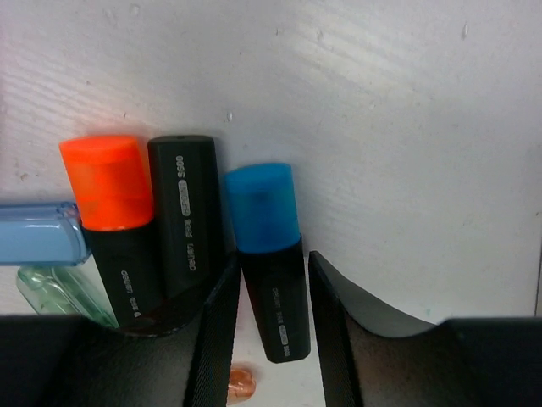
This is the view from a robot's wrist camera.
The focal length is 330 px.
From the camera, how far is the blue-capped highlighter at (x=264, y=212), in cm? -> I'd say 12.7 centimetres.
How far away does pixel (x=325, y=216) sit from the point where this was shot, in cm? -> Close to 14.7 centimetres.
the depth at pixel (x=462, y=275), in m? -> 0.169 metres or so.
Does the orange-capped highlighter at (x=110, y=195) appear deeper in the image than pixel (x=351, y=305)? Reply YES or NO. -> YES.
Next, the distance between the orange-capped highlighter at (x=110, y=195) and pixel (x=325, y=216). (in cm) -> About 8.7 centimetres, straight-line.
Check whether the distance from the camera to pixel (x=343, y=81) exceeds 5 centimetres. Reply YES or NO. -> YES.
